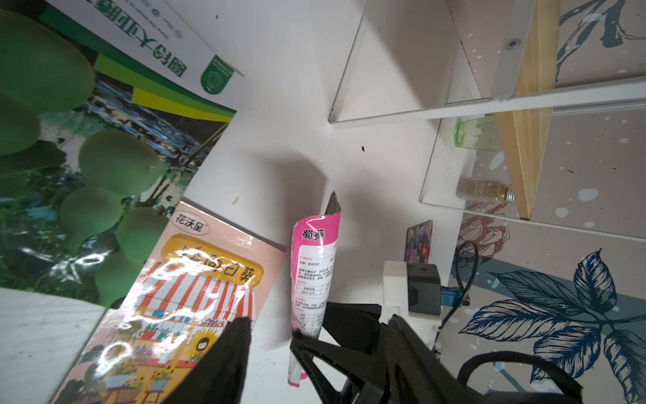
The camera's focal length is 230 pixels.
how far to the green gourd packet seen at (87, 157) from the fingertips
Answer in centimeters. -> The green gourd packet seen at (87, 157) is 15.6 cm away.
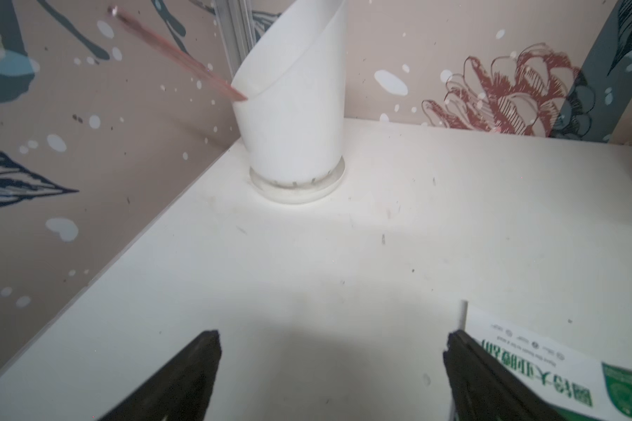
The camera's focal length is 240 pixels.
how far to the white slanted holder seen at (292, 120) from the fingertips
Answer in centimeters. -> The white slanted holder seen at (292, 120) is 16.5 cm away.
